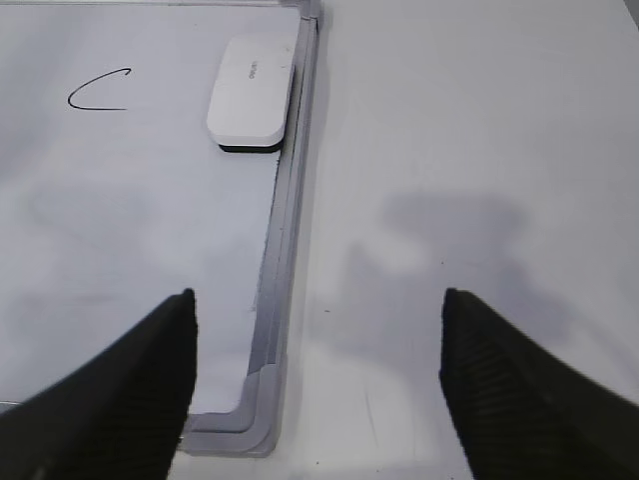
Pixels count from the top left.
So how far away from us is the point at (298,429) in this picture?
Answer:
About 11.7in.
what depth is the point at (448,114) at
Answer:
About 17.2in.
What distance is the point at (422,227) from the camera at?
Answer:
About 14.7in.
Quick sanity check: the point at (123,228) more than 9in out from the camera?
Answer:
Yes.
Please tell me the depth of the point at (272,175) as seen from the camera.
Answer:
About 15.4in.
